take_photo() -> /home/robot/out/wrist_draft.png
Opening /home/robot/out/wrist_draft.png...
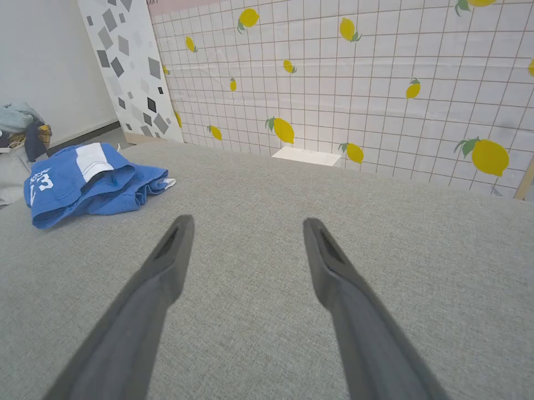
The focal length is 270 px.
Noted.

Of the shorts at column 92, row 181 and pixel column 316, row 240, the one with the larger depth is the shorts at column 92, row 181.
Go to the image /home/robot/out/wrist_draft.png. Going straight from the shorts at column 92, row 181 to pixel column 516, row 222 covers 48.3 centimeters.
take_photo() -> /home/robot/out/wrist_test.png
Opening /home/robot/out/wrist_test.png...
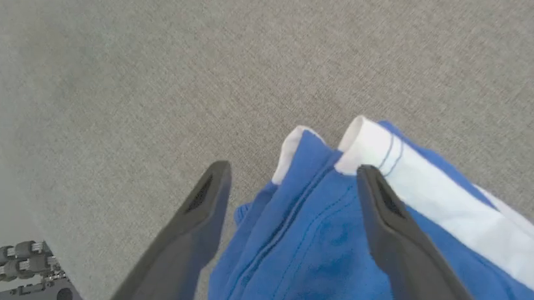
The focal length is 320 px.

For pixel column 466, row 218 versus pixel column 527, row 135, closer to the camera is pixel column 466, row 218.
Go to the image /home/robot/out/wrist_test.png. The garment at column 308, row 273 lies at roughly 15.1 centimeters from the camera.
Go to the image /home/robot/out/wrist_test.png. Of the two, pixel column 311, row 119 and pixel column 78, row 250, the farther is pixel column 78, row 250.
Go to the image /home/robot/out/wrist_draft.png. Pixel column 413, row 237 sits 27.3 centimeters from the camera.
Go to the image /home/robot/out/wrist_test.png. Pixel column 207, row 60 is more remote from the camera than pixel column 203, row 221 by 13.6 centimeters.
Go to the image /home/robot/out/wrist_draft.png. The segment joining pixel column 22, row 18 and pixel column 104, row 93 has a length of 58.1 centimeters.
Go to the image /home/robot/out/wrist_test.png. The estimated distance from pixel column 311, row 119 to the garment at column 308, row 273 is 8.7 centimeters.
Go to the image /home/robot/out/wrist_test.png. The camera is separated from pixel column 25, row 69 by 26.8 centimeters.
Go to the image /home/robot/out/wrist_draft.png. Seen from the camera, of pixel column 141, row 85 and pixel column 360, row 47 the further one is pixel column 141, row 85.
